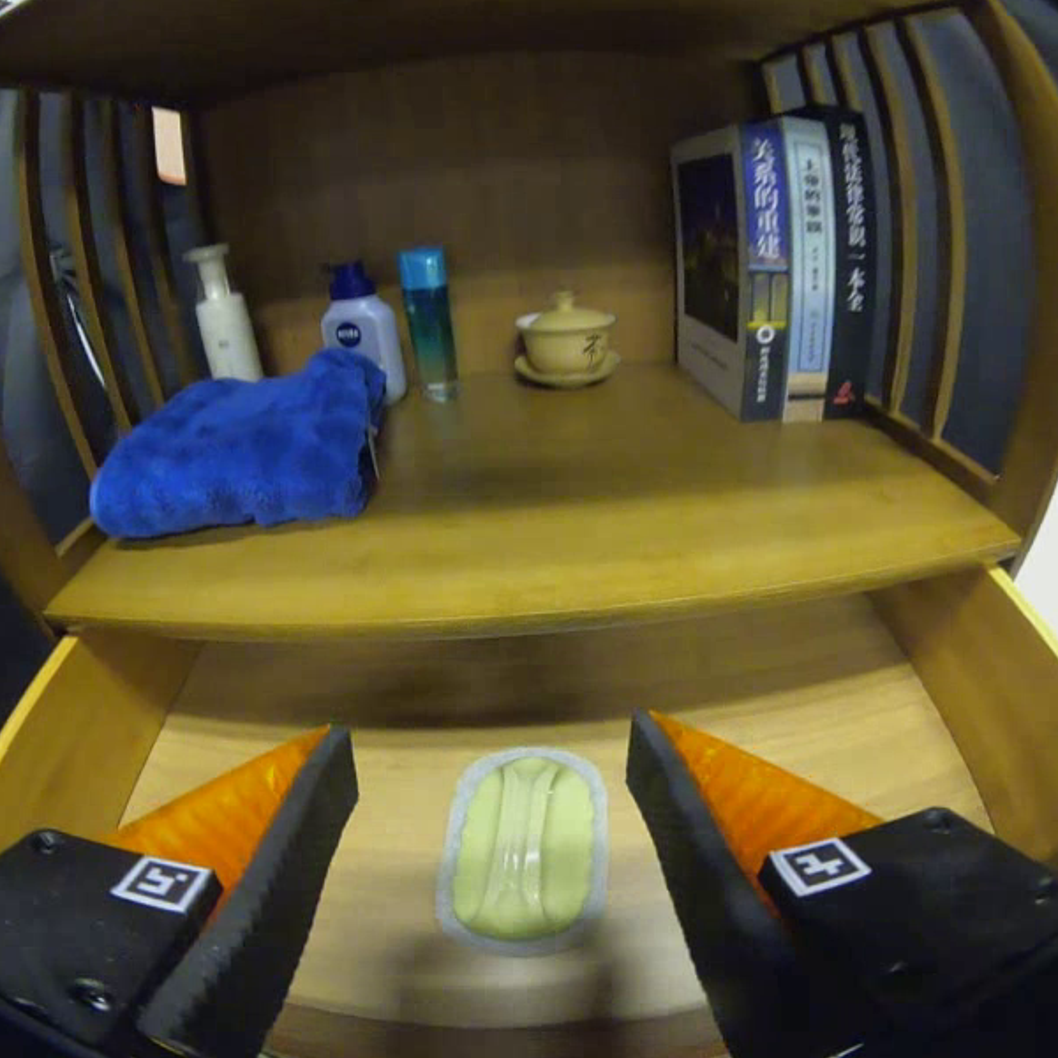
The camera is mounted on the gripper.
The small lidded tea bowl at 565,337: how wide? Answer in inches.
Around 3.0 inches across.
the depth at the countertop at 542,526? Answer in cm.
28.5 centimeters or so.
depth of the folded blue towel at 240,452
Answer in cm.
Somewhere near 28.1 centimeters.
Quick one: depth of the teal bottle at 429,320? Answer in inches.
It's about 17.2 inches away.
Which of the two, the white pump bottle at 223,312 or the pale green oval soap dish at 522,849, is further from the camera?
That would be the white pump bottle.
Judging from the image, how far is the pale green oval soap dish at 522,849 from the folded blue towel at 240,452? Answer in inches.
I get 10.5 inches.
